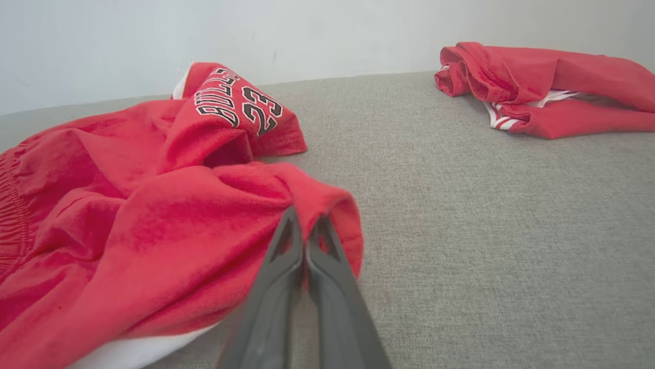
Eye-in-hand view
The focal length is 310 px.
the garment @ [122, 226] or pixel [267, 155] nearer to camera
The garment @ [122, 226] is closer.
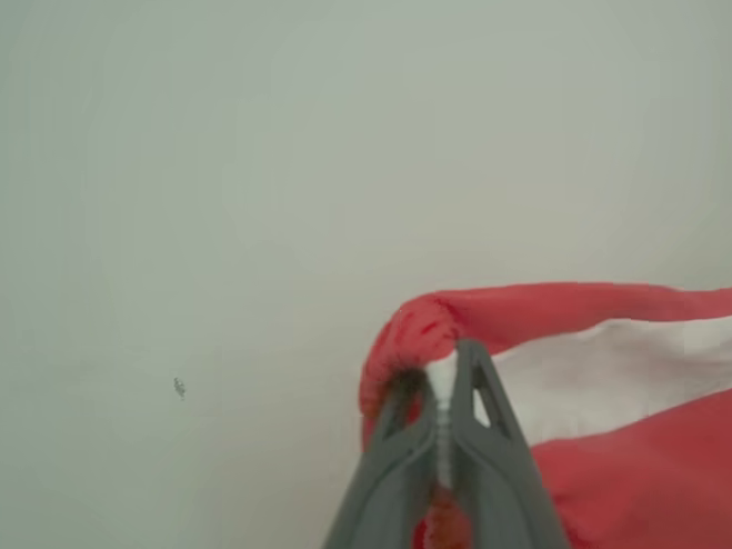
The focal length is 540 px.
pixel [562, 25] or pixel [249, 275] nearer to camera
Pixel [249, 275] is closer.
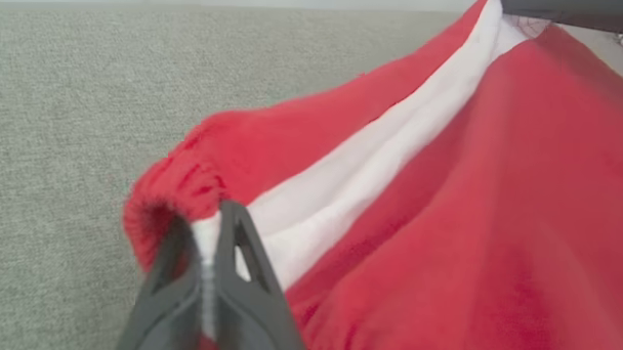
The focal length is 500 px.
pixel [89, 167] or pixel [87, 71] nearer to camera
Pixel [89, 167] is closer.
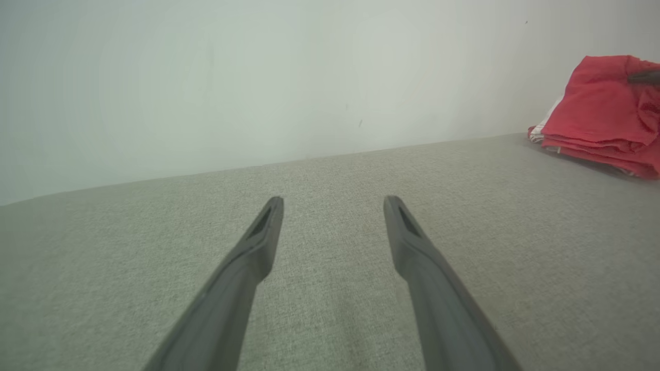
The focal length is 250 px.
pixel [69, 12] or pixel [558, 40] nearer to camera
Pixel [69, 12] is closer.
